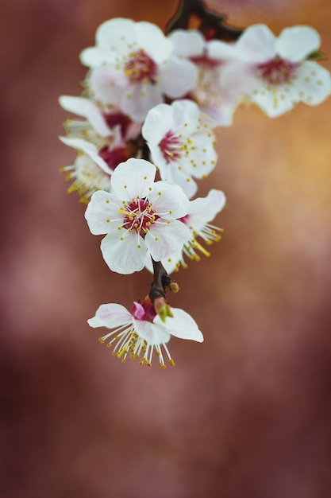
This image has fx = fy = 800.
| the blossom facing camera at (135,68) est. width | 3 centimetres |
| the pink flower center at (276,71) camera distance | 20 centimetres |
